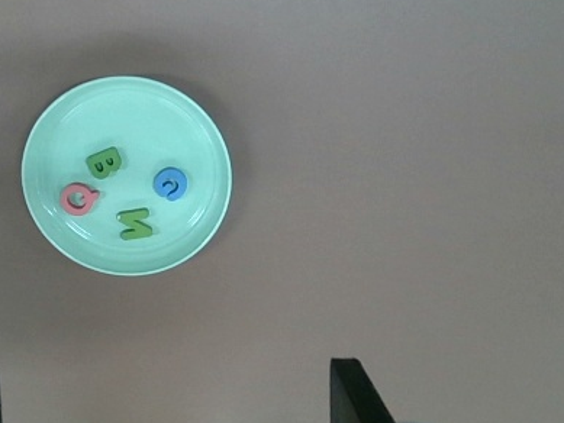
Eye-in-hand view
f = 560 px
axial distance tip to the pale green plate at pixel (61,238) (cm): 38.6
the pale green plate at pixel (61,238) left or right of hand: left
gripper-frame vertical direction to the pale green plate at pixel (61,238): down
